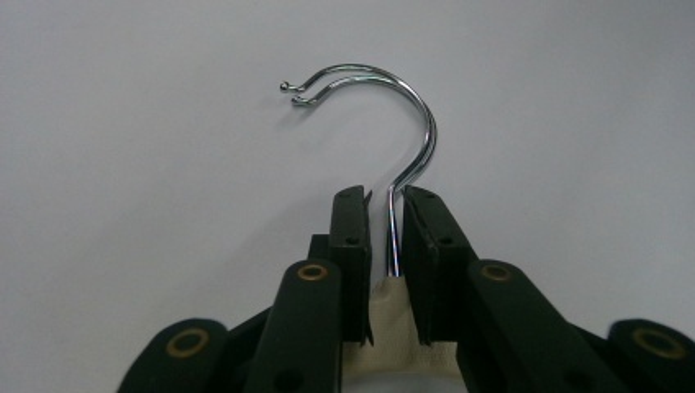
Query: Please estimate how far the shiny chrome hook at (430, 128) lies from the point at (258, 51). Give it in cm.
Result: 7.4 centimeters
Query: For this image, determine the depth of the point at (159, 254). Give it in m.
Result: 0.106 meters
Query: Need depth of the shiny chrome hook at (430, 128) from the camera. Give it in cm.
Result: 12.8 centimeters
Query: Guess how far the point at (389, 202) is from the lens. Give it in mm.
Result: 112 millimeters
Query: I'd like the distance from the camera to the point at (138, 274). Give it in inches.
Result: 4.1 inches
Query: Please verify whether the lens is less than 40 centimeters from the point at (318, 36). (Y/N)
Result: Y
